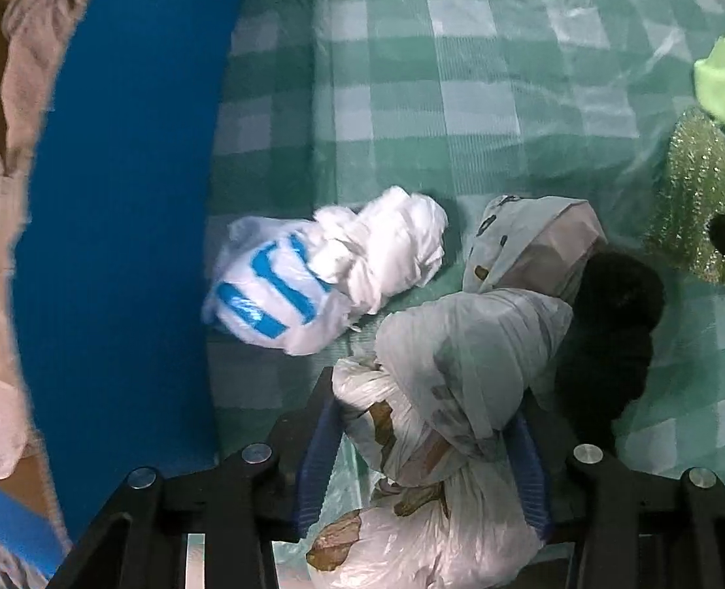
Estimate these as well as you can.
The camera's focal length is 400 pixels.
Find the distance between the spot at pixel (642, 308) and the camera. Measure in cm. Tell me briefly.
The depth of the spot at pixel (642, 308) is 13.0 cm.
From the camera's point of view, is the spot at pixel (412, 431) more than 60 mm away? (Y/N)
Y.
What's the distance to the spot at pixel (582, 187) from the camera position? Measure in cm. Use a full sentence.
The spot at pixel (582, 187) lies at roughly 15.9 cm from the camera.
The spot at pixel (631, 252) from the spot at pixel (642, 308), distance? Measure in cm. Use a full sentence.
The estimated distance from the spot at pixel (642, 308) to the spot at pixel (631, 252) is 3.8 cm.
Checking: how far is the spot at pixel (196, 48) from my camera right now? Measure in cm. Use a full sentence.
Looking through the camera, the spot at pixel (196, 48) is about 15.2 cm away.
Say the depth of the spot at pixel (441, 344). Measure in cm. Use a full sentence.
The camera sees the spot at pixel (441, 344) at a depth of 8.6 cm.
